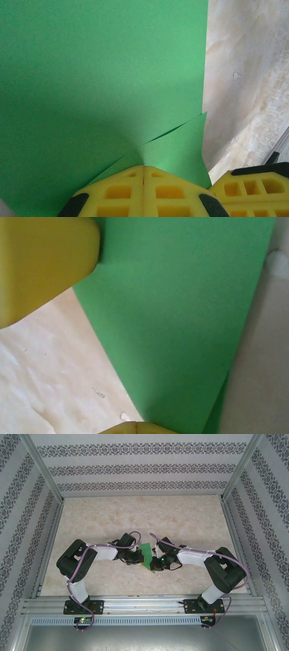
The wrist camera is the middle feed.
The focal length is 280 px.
the sheet located at (176,314) depth (from camera) = 84mm.
the point at (152,415) observed depth = 101mm.
the point at (206,299) observed depth = 78mm.
range to the point at (131,281) = 89mm.
sensor-to-point at (145,388) distance = 100mm.
foreground pick, the point at (152,291) vs the point at (55,334) = The point at (152,291).
the point at (88,330) depth = 111mm.
range the sheet located at (176,314) to the point at (206,299) = 10mm.
